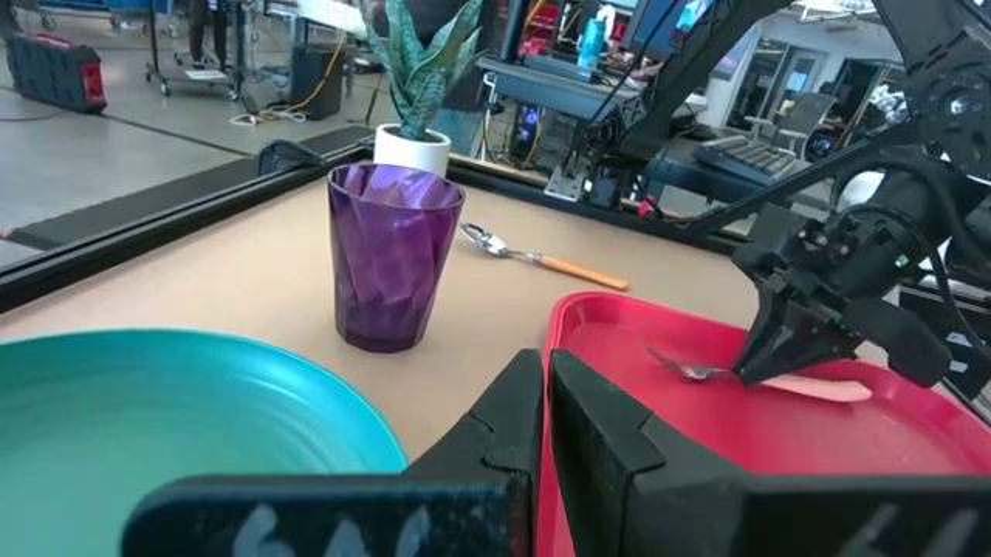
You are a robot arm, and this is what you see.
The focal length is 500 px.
Told to pick the object farther right in the photo, which should the robot choose: the cup at (397, 249) or the orange-tan handle at (548, 262)?
the orange-tan handle
If the image were rotated 180 degrees, which side of the cup at (397, 249) would the orange-tan handle at (548, 262) be on, left or right?
left
In a list sorted by increasing x-coordinate, would an object exactly at the image centre come after or before the plate at (140, 409)?
after
